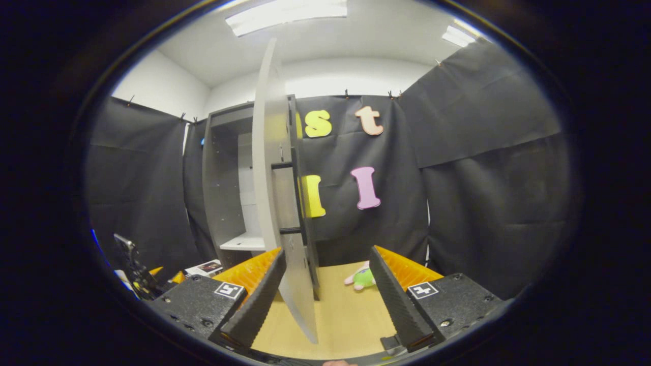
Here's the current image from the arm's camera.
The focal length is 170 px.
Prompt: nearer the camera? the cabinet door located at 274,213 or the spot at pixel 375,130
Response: The cabinet door located at 274,213

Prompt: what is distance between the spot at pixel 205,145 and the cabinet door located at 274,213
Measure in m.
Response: Roughly 0.568 m

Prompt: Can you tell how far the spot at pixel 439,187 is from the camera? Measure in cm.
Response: Roughly 87.9 cm

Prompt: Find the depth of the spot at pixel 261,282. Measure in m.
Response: Roughly 0.085 m

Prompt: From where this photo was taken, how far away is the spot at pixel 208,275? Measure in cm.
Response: Roughly 52.5 cm

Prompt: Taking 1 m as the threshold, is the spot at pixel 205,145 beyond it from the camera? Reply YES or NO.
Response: NO

